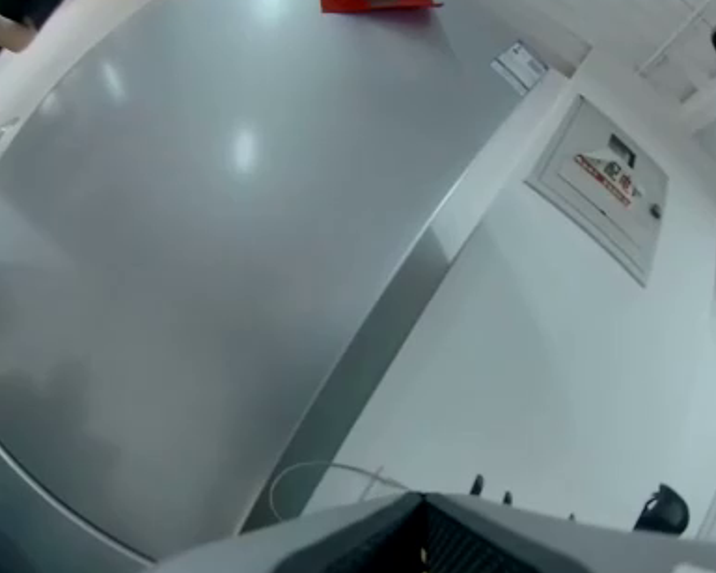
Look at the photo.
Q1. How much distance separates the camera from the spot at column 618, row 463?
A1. ~40.3 cm

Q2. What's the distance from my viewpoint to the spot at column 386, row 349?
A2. ~65.0 cm

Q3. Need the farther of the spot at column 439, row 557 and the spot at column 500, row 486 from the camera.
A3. The spot at column 500, row 486

